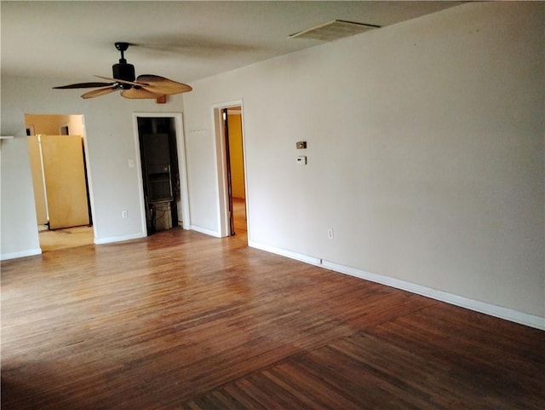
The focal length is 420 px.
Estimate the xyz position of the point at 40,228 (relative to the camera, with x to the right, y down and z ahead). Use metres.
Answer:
(-4.26, 0.44, 7.79)

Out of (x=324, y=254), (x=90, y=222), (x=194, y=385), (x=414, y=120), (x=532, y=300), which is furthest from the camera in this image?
(x=90, y=222)

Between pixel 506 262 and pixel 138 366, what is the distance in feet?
8.90

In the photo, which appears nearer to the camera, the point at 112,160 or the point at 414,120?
the point at 414,120

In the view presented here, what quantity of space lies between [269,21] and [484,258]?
2.51m

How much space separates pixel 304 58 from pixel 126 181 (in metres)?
3.52

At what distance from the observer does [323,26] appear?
3559 mm

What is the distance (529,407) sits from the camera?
2.19 metres

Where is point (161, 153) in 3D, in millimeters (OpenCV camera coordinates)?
(-1852, -851, 7059)

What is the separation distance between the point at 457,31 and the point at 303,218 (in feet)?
8.12

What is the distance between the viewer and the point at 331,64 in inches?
168

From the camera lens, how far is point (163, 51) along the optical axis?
13.9ft

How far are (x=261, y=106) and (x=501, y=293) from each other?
336cm

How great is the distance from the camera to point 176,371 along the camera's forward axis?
269cm

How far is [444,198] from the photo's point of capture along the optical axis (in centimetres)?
347

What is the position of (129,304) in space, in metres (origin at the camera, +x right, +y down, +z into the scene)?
(-1.30, 0.91, 3.86)

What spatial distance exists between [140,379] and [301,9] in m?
2.75

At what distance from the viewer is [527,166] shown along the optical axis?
295cm

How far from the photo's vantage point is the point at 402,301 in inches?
144

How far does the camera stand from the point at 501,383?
7.89ft

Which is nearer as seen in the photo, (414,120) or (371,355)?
(371,355)

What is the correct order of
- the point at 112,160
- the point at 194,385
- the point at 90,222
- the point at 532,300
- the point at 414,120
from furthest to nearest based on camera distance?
the point at 90,222 → the point at 112,160 → the point at 414,120 → the point at 532,300 → the point at 194,385

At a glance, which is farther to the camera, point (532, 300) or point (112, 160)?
point (112, 160)
